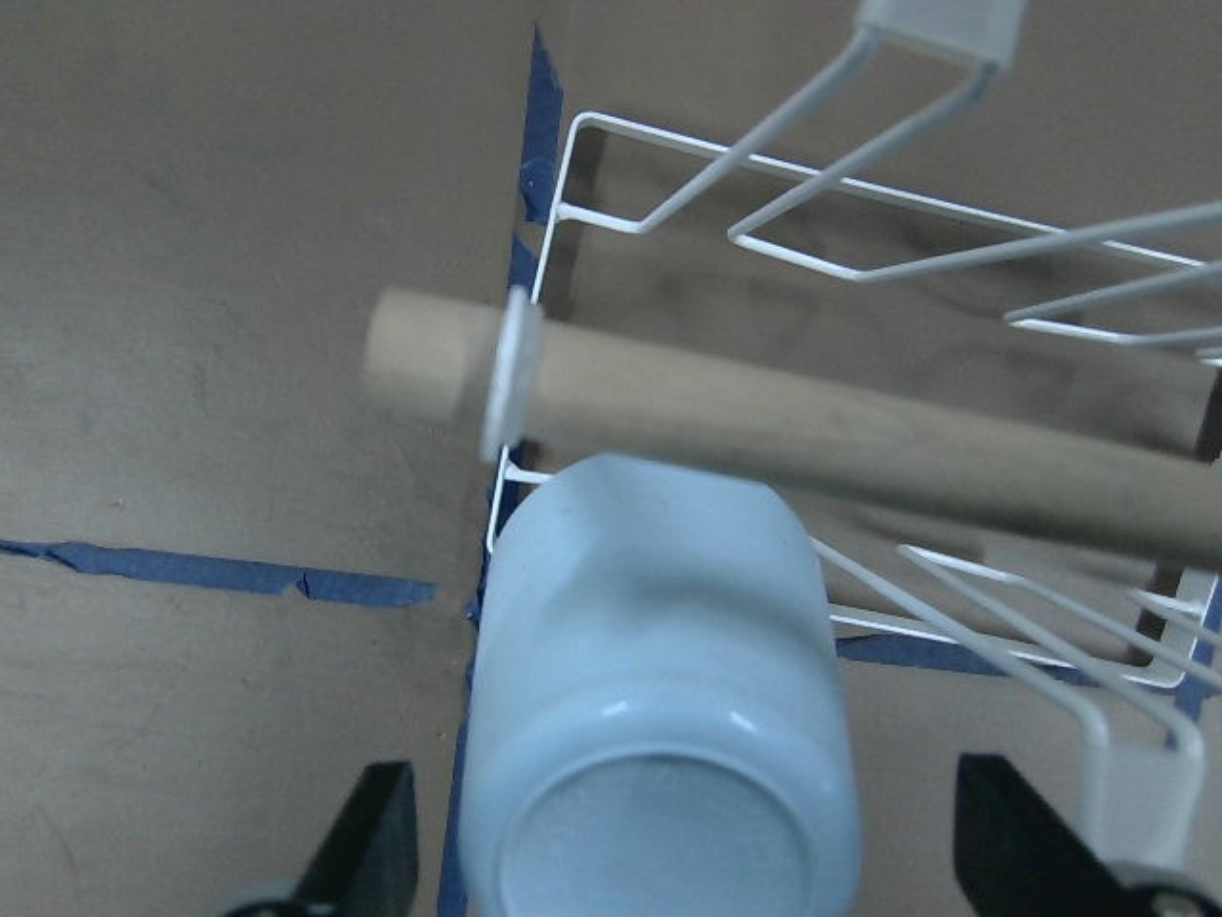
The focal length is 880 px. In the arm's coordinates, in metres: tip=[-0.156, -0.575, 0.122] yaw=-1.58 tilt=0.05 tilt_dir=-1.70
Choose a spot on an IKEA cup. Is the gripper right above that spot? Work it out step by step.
IKEA cup: at (659, 767)
Going straight down, the gripper lands at: (682, 785)
Error right in the image ~ -0.007 m
Error up in the image ~ 0.022 m
Image right, in the arm's axes = (cos(yaw), sin(yaw)) = (cos(-1.58), sin(-1.58)) = (-0.009, -1.000)
Image up, in the arm's axes = (-sin(yaw), cos(yaw)) = (1.000, -0.009)
Move = error right * image right + error up * image up = -0.007 * (-0.009, -1.000) + 0.022 * (1.000, -0.009) = (0.022, 0.007) m
Target = tip + move = (-0.156, -0.575) + (0.022, 0.007) = (-0.134, -0.568) m
Distance to move = sqrt(0.022**2 + 0.007**2) = 0.023 m
Lined up (within 0.02 m)? 0.023 >= 0.02, so no
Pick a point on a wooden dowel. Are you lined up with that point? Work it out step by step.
Wooden dowel: at (764, 409)
Going straight down, the gripper lands at: (682, 785)
Error right in the image ~ 0.003 m
Error up in the image ~ 0.070 m
Image right, in the arm's axes = (cos(yaw), sin(yaw)) = (cos(-1.58), sin(-1.58)) = (-0.009, -1.000)
Image up, in the arm's axes = (-sin(yaw), cos(yaw)) = (1.000, -0.009)
Move = error right * image right + error up * image up = 0.003 * (-0.009, -1.000) + 0.070 * (1.000, -0.009) = (0.070, -0.004) m
Target = tip + move = (-0.156, -0.575) + (0.070, -0.004) = (-0.086, -0.579) m
Distance to move = sqrt(0.070**2 + (-0.004)**2) = 0.070 m
Lined up (within 0.02 m)? 0.070 >= 0.02, so no
